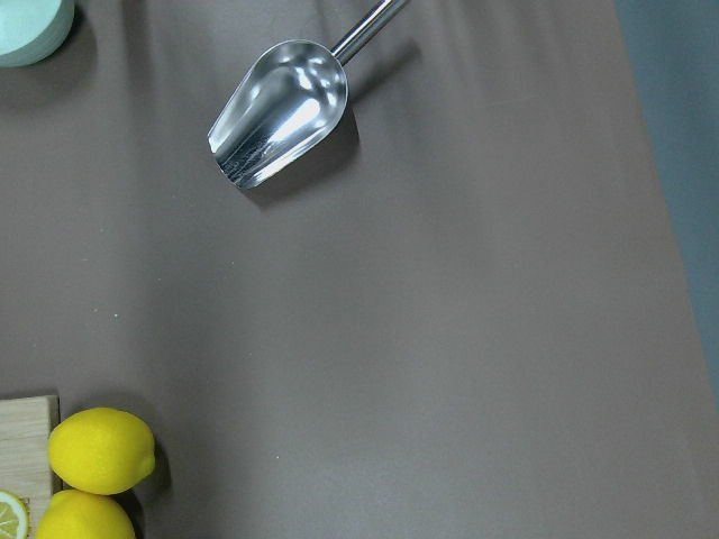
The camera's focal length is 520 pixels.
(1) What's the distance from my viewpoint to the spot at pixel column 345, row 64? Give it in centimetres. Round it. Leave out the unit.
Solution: 51
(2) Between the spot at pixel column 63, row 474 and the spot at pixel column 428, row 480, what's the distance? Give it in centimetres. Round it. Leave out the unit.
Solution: 30
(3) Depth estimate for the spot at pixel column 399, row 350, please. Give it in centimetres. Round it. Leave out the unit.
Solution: 47
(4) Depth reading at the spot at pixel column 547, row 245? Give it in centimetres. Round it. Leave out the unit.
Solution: 48
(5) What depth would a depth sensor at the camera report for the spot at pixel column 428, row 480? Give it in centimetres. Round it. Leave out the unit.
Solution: 45
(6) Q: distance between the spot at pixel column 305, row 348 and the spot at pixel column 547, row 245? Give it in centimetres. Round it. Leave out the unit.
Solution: 24
